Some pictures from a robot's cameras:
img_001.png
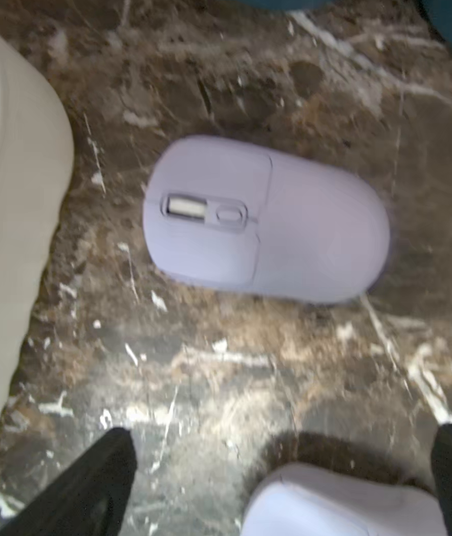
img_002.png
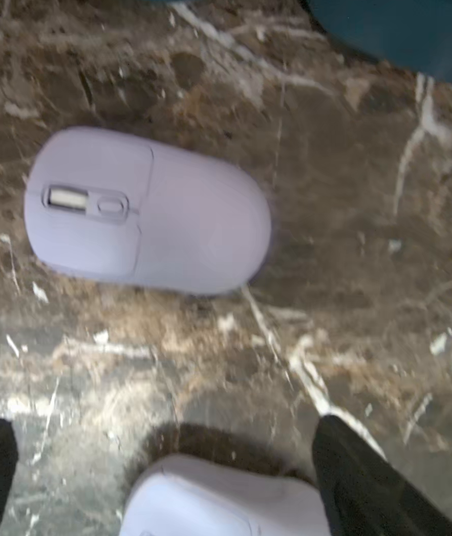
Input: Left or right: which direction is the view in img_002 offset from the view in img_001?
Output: right
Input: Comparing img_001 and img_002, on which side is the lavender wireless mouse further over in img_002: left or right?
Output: left
